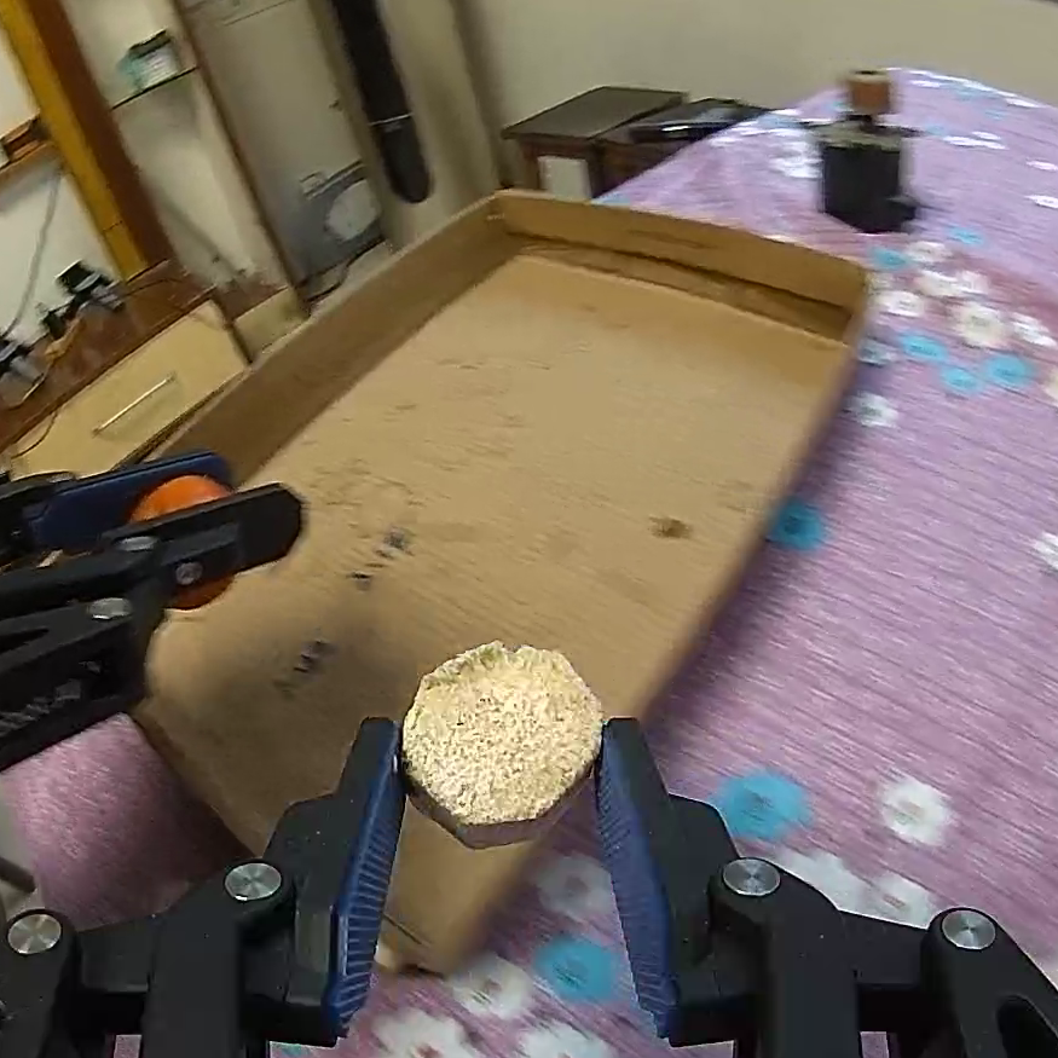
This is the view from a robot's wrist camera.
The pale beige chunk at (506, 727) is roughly 33 mm across.
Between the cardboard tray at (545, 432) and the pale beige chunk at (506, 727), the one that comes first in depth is the pale beige chunk.
